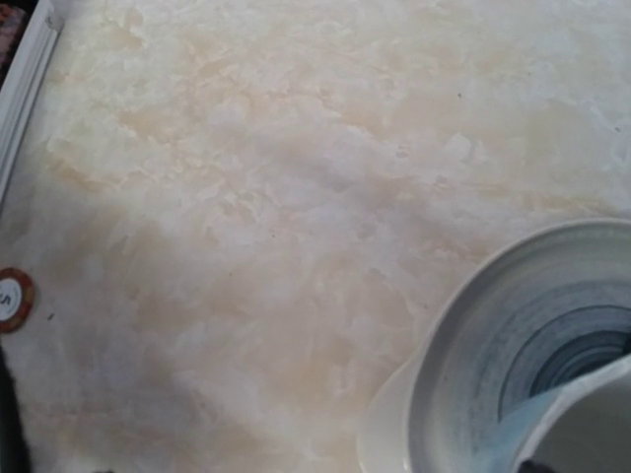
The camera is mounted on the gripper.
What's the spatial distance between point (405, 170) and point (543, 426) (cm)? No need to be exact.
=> The straight-line distance between point (405, 170) and point (543, 426) is 18 centimetres.
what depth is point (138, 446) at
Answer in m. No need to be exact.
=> In camera coordinates, point (138, 446) has a depth of 0.23 metres.
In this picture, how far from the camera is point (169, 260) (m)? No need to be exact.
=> Point (169, 260) is at a depth of 0.27 metres.
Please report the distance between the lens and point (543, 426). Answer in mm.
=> The depth of point (543, 426) is 104 millimetres.
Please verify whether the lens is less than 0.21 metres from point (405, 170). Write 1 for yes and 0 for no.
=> 0
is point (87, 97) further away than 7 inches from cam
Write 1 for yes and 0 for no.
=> 1
